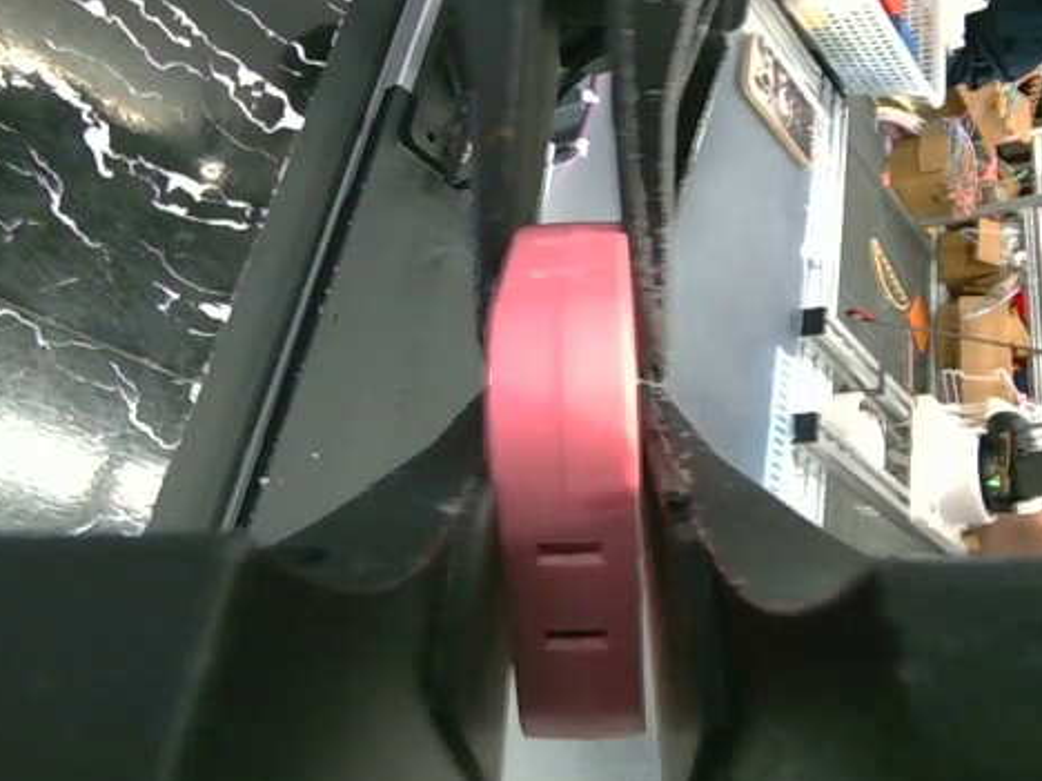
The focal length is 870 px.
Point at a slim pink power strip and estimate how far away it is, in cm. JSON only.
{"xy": [568, 479], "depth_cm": 9.7}
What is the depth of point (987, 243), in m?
3.800
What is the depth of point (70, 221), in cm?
34.0
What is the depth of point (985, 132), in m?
3.871
